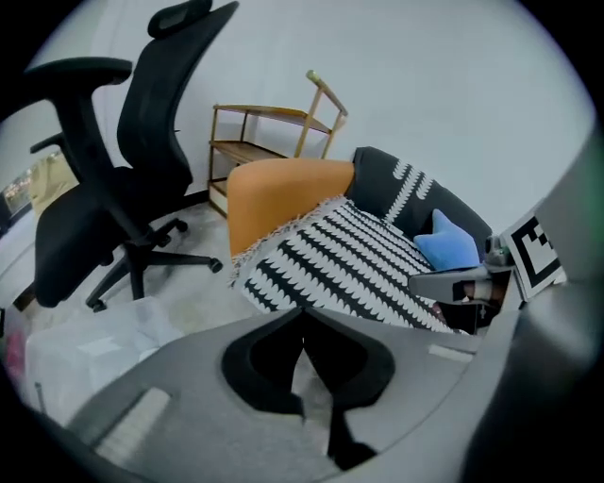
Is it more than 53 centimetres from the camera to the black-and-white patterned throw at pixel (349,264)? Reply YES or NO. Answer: NO
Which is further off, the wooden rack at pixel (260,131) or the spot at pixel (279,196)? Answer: the wooden rack at pixel (260,131)
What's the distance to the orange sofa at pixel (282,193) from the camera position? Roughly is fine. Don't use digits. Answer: twenty-eight centimetres
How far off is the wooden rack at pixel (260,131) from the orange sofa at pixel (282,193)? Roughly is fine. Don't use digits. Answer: ninety centimetres
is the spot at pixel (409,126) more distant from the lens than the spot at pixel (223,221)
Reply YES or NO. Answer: NO
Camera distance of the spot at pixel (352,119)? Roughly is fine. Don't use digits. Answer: fifty-eight centimetres
